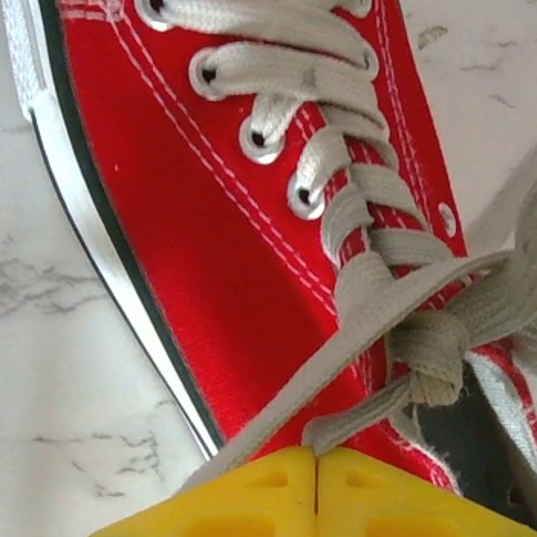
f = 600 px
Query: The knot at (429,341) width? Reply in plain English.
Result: Measured across, the knot at (429,341) comes to 1 centimetre.
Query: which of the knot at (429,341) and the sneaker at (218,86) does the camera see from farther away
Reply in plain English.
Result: Out of the knot at (429,341) and the sneaker at (218,86), the one further from the camera is the sneaker.
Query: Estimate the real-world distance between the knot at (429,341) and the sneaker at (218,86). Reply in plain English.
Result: The Euclidean distance from the knot at (429,341) to the sneaker at (218,86) measures 7 centimetres.
